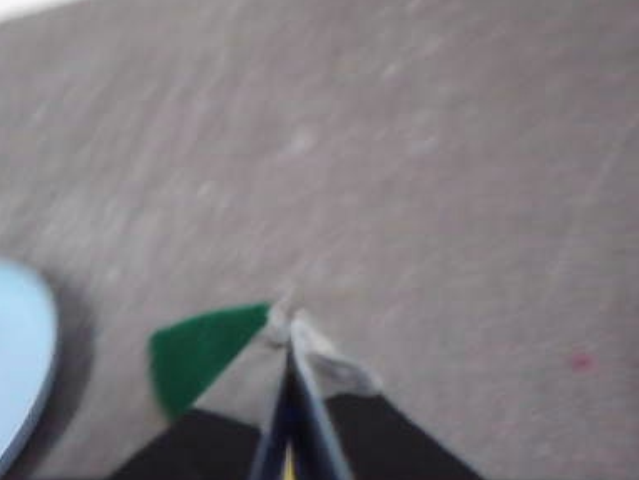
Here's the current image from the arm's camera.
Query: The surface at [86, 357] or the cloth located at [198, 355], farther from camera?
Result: The more distant is the surface at [86, 357].
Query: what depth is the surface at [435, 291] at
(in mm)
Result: Roughly 397 mm from the viewpoint.
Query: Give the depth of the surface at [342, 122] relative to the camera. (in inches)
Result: 20.3 in.
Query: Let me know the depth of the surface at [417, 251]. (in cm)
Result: Around 41.9 cm.
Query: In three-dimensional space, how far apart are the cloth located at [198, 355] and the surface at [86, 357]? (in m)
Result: roughly 0.113 m
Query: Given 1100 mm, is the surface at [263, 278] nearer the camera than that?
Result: yes
